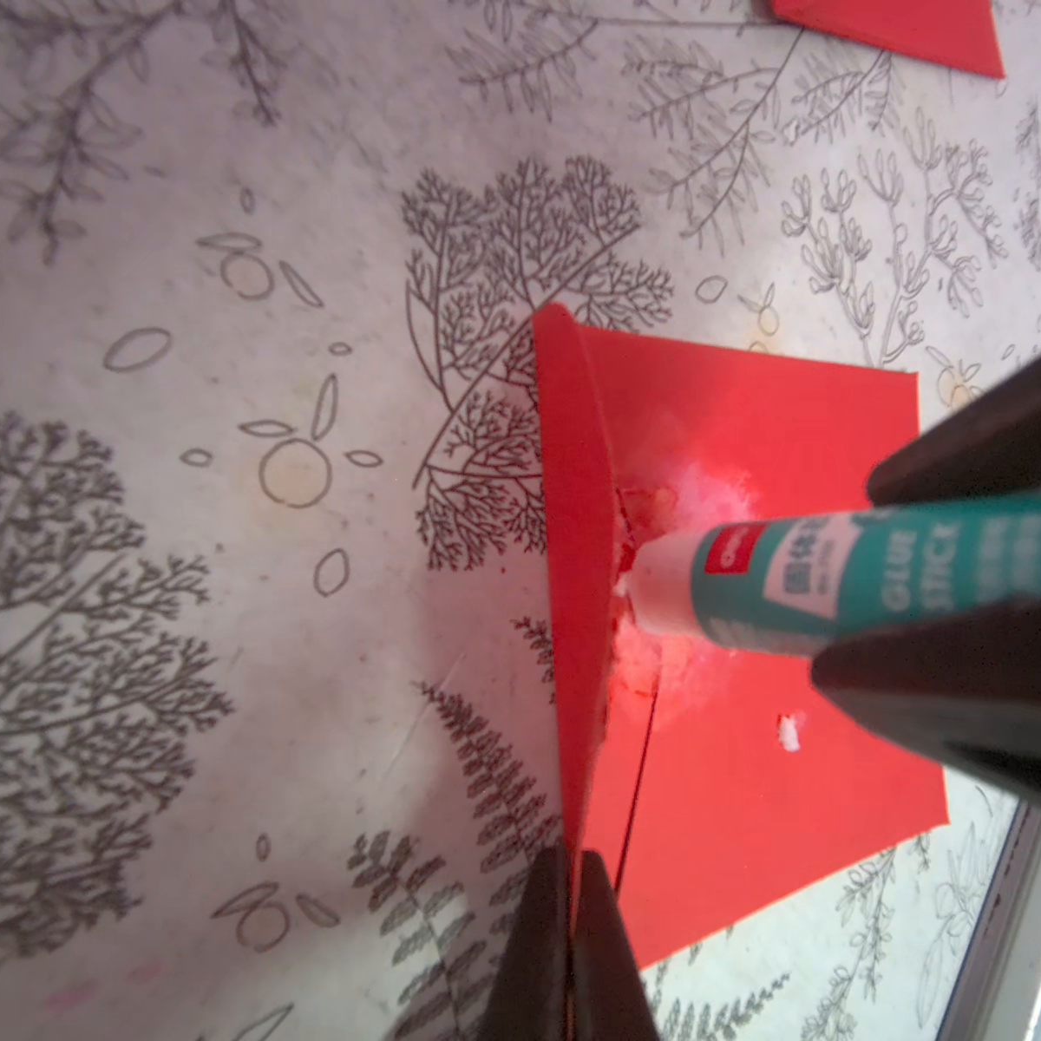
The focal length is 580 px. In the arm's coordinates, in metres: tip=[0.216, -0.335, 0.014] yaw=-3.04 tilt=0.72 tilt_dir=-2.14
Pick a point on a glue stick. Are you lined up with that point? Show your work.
Glue stick: at (775, 587)
Going straight down, the gripper lands at: (573, 859)
Gap right in the picture ~ 0.008 m
Gap up in the picture ~ 0.043 m
Picture right, in the arm's axes = (cos(yaw), sin(yaw)) = (cos(-3.04), sin(-3.04)) = (-0.995, -0.101)
Picture up, in the arm's axes = (-sin(yaw), cos(yaw)) = (0.101, -0.995)
Move = gap right * picture right + gap up * picture up = 0.008 * (-0.995, -0.101) + 0.043 * (0.101, -0.995) = (-0.004, -0.044) m
Target = tip + move = (0.216, -0.335) + (-0.004, -0.044) = (0.212, -0.379) m
Distance to move = sqrt((-0.004)**2 + (-0.044)**2) = 0.044 m
Lined up (within 0.02 m)? 0.044 >= 0.02, so no
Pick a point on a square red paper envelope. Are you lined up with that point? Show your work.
Square red paper envelope: at (688, 435)
Going straight down, the gripper lands at: (573, 859)
Gap right in the picture ~ 0.023 m
Gap up in the picture ~ 0.070 m
Picture right, in the arm's axes = (cos(yaw), sin(yaw)) = (cos(-3.04), sin(-3.04)) = (-0.995, -0.101)
Picture up, in the arm's axes = (-sin(yaw), cos(yaw)) = (0.101, -0.995)
Move = gap right * picture right + gap up * picture up = 0.023 * (-0.995, -0.101) + 0.070 * (0.101, -0.995) = (-0.016, -0.072) m
Target = tip + move = (0.216, -0.335) + (-0.016, -0.072) = (0.200, -0.407) m
Distance to move = sqrt((-0.016)**2 + (-0.072)**2) = 0.074 m
Lined up (within 0.02 m)? 0.074 >= 0.02, so no
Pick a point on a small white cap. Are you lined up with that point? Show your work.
Small white cap: at (647, 583)
Going straight down, the gripper lands at: (573, 859)
Gap right in the picture ~ 0.008 m
Gap up in the picture ~ 0.043 m
Picture right, in the arm's axes = (cos(yaw), sin(yaw)) = (cos(-3.04), sin(-3.04)) = (-0.995, -0.101)
Picture up, in the arm's axes = (-sin(yaw), cos(yaw)) = (0.101, -0.995)
Move = gap right * picture right + gap up * picture up = 0.008 * (-0.995, -0.101) + 0.043 * (0.101, -0.995) = (-0.004, -0.044) m
Target = tip + move = (0.216, -0.335) + (-0.004, -0.044) = (0.212, -0.379) m
Distance to move = sqrt((-0.004)**2 + (-0.044)**2) = 0.044 m
Lined up (within 0.02 m)? 0.044 >= 0.02, so no
